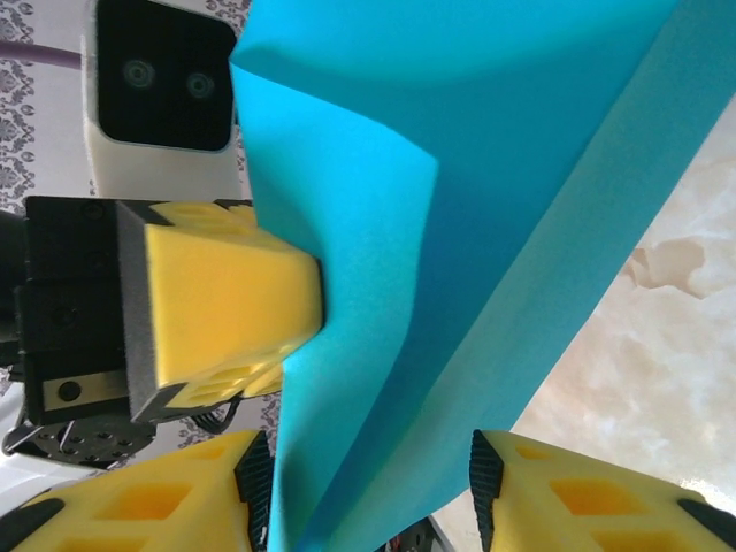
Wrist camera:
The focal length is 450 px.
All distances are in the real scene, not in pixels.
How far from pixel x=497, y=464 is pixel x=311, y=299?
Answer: ~4.3 cm.
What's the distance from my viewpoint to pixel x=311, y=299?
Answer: ~8.3 cm.
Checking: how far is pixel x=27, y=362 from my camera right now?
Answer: ~12.7 cm.
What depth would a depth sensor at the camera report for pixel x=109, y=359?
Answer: ~14.0 cm.
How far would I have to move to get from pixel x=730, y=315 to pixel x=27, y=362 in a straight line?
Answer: ~26.8 cm.
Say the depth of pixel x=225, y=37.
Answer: ~14.7 cm.
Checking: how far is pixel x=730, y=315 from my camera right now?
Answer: ~19.9 cm.
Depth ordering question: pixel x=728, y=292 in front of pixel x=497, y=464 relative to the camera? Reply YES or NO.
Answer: NO.
